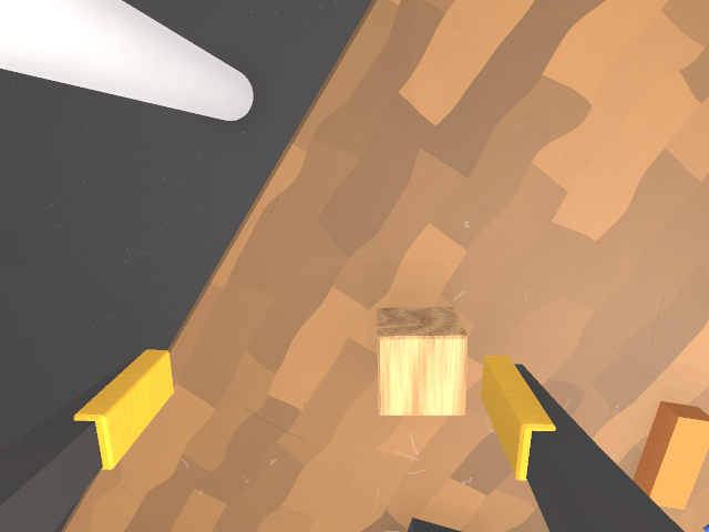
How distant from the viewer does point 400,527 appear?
23.4 cm

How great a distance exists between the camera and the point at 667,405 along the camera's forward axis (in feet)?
0.677

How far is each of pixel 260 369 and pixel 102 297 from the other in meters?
0.842

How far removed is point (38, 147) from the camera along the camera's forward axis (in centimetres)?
84.3

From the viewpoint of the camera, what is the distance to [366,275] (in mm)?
202

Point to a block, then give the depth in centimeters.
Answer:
(674,454), 20.1 centimeters

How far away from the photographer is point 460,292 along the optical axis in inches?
7.93

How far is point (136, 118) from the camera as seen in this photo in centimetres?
82.0

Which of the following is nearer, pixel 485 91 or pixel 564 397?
pixel 485 91

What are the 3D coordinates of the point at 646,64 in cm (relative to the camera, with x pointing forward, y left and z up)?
(17.5, -11.6, 8.0)

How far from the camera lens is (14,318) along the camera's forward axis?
933 millimetres

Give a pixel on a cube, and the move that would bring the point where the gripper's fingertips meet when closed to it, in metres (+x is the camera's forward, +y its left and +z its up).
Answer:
(421,361), offset (0.068, -0.033, -0.012)

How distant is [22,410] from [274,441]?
1062 millimetres

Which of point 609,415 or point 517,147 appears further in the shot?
point 609,415

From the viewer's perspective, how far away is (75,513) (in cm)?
24.3

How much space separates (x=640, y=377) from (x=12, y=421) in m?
1.239

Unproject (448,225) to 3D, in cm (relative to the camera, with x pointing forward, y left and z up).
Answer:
(19.4, -4.1, 1.8)

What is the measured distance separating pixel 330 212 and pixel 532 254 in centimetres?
9.1

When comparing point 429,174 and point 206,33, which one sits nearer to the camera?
point 429,174
